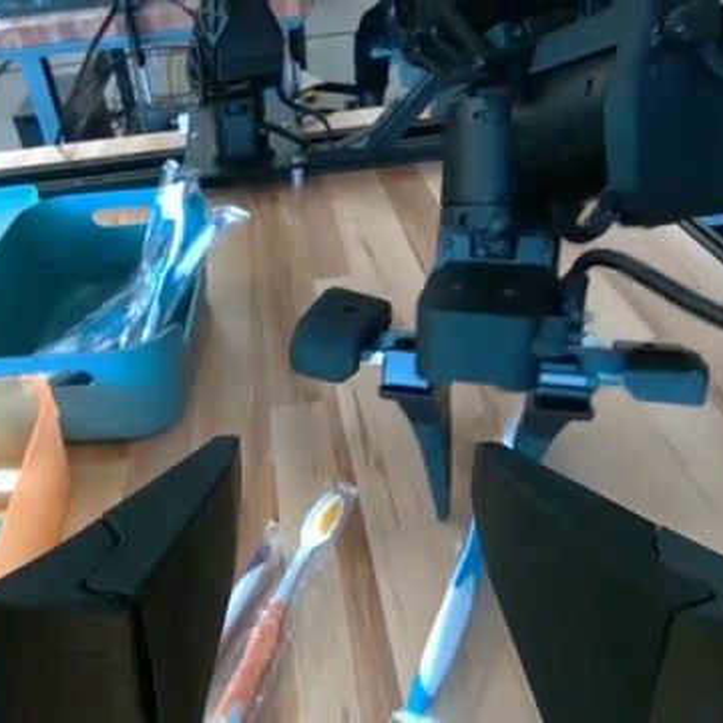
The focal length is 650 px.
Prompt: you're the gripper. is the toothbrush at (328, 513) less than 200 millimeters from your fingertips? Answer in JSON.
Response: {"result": false}

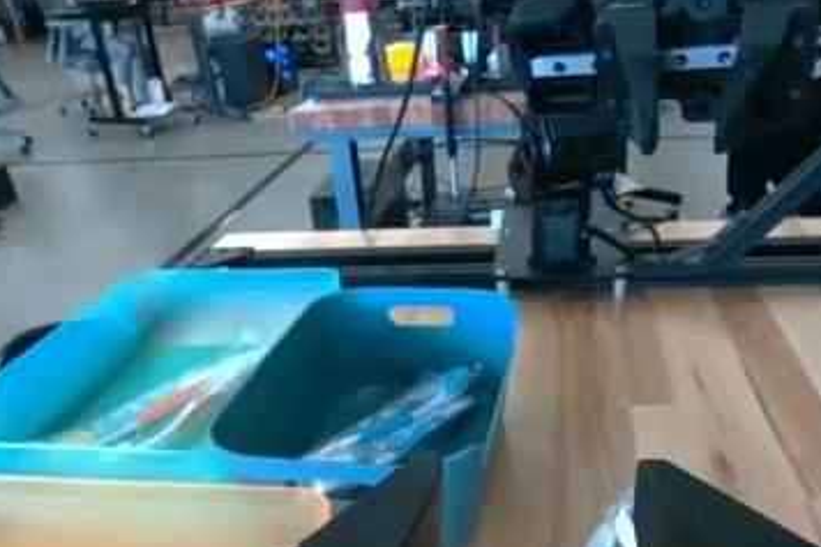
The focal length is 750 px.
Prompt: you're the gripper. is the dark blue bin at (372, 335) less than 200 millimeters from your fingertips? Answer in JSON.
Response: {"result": false}

